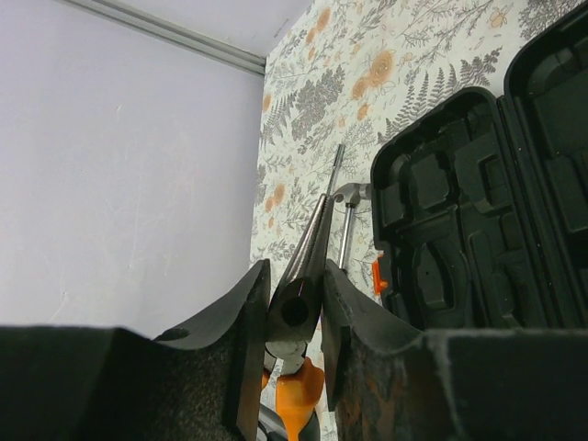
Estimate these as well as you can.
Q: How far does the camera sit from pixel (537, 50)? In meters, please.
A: roughly 0.256 m
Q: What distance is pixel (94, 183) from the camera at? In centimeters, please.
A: roughly 65.0 cm
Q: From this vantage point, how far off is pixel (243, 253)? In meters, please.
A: roughly 0.777 m
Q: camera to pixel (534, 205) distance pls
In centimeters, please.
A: roughly 23.8 cm
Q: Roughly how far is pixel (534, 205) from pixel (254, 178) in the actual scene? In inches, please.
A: roughly 25.2 in
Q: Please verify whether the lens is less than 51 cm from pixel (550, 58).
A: yes
